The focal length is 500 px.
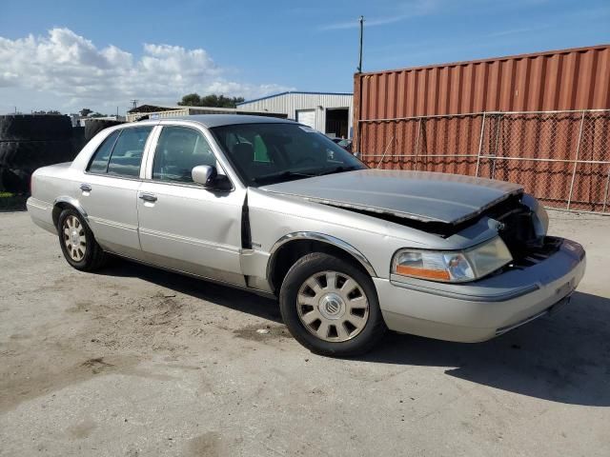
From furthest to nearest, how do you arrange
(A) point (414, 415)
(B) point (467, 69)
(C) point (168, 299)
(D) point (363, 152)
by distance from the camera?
(D) point (363, 152) > (B) point (467, 69) > (C) point (168, 299) > (A) point (414, 415)

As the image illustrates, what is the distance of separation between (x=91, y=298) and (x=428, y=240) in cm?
327

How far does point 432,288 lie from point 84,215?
3609 mm

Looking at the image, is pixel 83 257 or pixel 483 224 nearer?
pixel 483 224

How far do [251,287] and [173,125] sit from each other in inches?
63.4

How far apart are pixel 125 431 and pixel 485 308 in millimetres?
1994

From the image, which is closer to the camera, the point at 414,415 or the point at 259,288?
the point at 414,415

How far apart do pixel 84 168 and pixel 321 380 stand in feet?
11.1

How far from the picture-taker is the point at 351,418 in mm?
2666

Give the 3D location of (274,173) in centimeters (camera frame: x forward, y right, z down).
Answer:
(384, -24, -42)

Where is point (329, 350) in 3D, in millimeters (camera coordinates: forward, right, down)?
(3301, 160, 809)

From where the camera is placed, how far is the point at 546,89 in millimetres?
8938

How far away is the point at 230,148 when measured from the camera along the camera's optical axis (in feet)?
12.8

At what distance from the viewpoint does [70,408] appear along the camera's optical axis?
2781 mm

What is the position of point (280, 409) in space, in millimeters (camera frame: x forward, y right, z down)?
(2760, -134, 1002)

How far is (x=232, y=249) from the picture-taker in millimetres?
3662

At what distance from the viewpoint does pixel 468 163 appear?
33.0 feet

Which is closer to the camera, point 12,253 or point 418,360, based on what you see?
point 418,360

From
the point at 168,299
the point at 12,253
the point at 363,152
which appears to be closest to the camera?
the point at 168,299

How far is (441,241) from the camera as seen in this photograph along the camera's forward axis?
9.12 feet

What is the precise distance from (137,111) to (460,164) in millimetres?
39653

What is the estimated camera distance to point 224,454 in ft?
7.82

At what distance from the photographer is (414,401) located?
2.84 m
